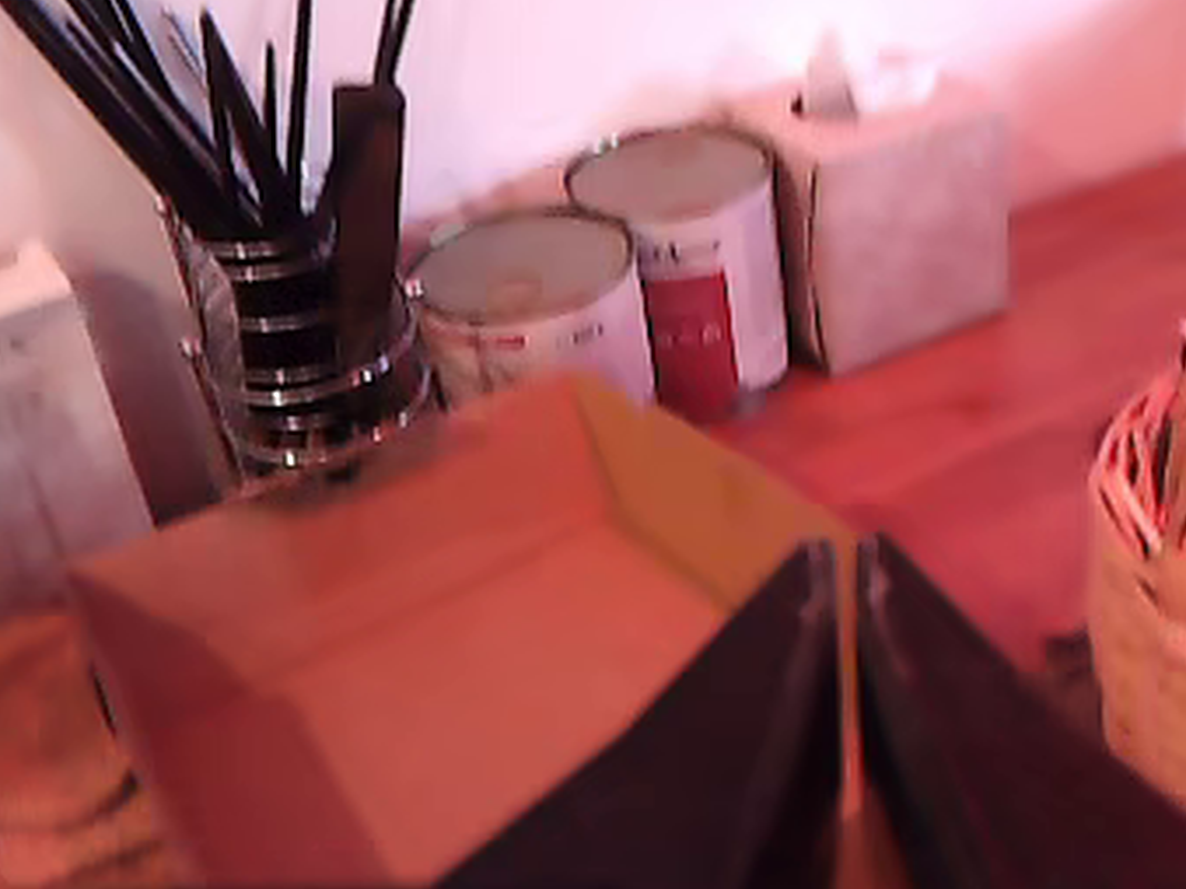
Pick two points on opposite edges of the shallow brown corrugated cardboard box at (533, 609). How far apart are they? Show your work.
Real span ≈ 23.5 cm
Opposite edges: (142, 768), (803, 500)
Span in pixels = √((803 − 142)² + (768 − 500)²) = 713 px
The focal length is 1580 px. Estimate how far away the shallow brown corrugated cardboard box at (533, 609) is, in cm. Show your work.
Distance = focal length × real span ÷ span in pixels = 1580 × 23.5 ÷ 713 = 52.1 cm
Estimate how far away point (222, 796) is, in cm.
50.6
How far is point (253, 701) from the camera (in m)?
0.548
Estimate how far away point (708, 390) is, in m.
0.753
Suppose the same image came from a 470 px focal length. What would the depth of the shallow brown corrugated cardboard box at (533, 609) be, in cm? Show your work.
Distance = focal length × real span ÷ span in pixels = 470 × 23.5 ÷ 713 = 15.5 cm
